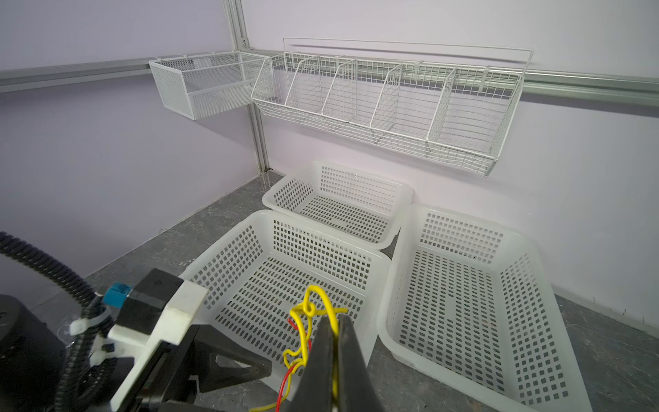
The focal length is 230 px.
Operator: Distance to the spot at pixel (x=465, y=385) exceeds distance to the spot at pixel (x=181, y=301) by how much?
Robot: approx. 122 millimetres
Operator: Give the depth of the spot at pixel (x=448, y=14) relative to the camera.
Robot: approx. 427 millimetres
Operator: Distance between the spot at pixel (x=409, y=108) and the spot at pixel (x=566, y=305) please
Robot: approx. 519 millimetres
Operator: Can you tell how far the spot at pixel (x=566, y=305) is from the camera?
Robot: approx. 487 millimetres
